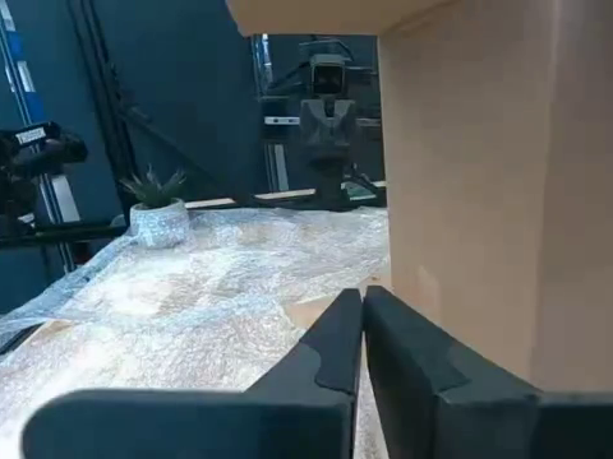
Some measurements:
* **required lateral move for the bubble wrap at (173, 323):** left
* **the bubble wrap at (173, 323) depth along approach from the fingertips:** 0.293 metres
